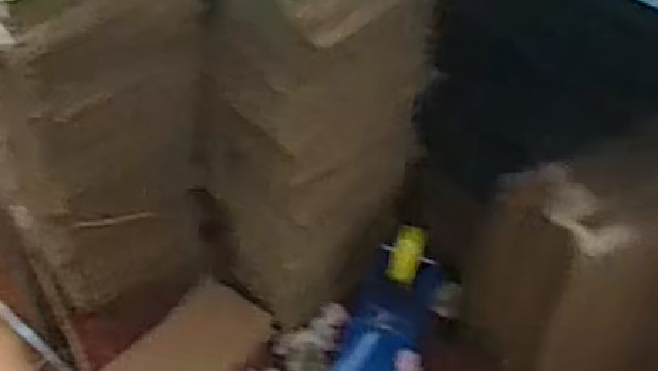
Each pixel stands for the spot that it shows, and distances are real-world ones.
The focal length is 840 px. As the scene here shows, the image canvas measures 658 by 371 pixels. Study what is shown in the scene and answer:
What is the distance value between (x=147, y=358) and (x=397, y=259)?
248mm

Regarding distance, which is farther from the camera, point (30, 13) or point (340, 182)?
point (340, 182)

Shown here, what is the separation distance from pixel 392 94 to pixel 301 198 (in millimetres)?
111

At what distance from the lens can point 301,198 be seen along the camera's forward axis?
68.3 cm

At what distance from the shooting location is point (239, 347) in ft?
2.57

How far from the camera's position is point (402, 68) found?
68.6 centimetres

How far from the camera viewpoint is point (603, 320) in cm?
80.2

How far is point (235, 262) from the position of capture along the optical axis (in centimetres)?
83.7

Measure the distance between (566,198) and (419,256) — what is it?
12.7cm

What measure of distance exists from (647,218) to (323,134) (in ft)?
0.99

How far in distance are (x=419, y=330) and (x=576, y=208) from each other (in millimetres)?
217

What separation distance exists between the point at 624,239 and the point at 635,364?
0.358 feet

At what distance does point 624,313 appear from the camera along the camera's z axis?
0.79 m

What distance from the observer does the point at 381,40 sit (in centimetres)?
65.2

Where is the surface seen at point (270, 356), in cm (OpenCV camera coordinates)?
(-5.5, 15.8, 78.9)

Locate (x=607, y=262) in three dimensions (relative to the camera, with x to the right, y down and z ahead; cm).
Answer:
(24.0, 6.7, 80.0)

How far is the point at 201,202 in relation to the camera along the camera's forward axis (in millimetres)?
807

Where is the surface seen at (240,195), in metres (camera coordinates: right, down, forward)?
(-0.084, 0.009, 0.796)

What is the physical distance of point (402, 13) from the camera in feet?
2.13
